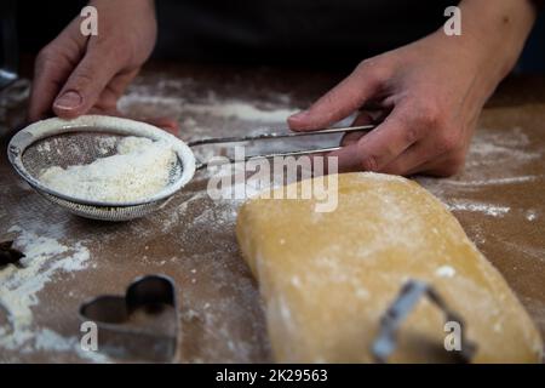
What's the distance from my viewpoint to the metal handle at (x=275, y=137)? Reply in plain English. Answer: Roughly 58.9 centimeters.
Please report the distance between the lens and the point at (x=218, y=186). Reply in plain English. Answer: I'd estimate 58.7 centimeters.
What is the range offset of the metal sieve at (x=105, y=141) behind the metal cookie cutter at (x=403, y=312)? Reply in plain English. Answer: by 15.8 centimeters
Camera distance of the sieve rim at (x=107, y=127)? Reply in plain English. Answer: It's 56.9 centimeters away.
